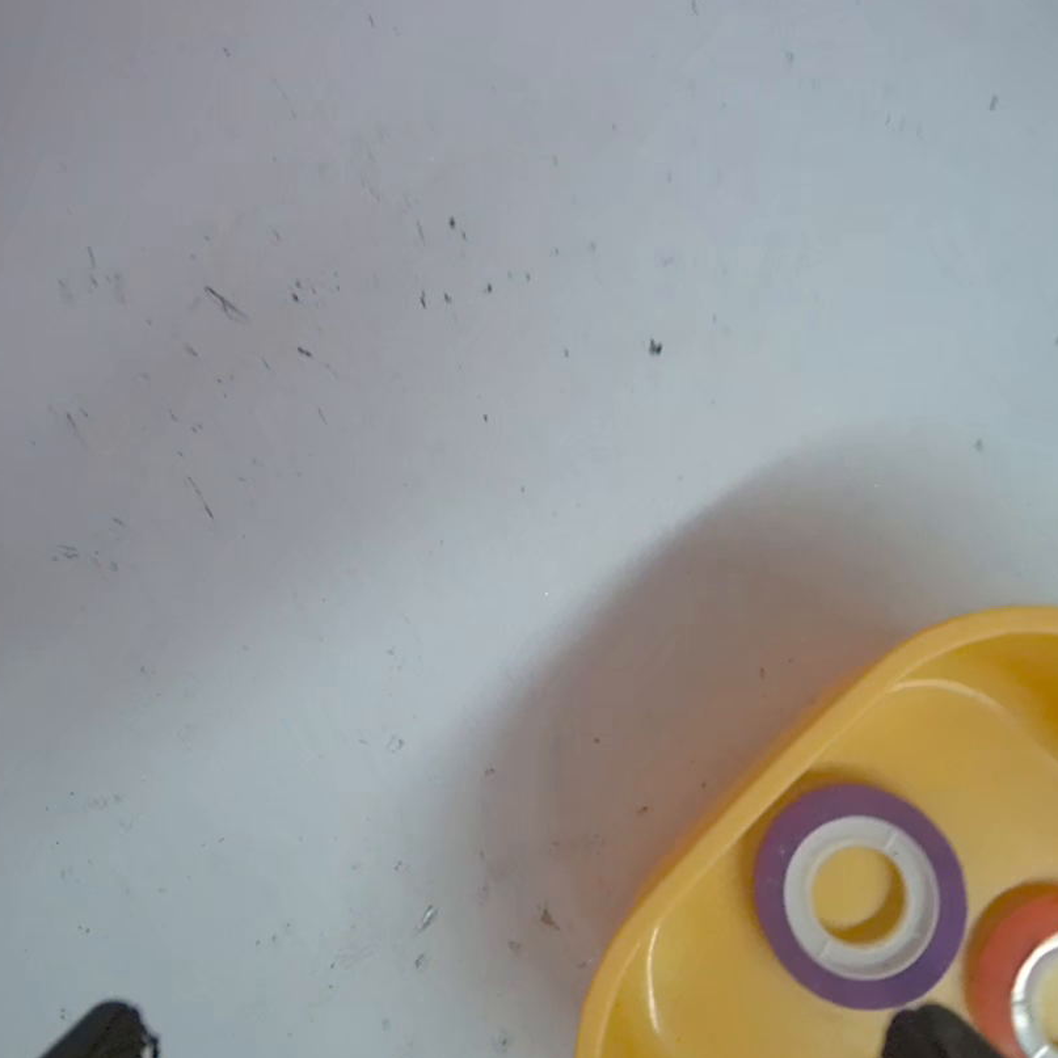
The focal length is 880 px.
true width of the purple roll at pixel x=879, y=973: 2.1 inches.
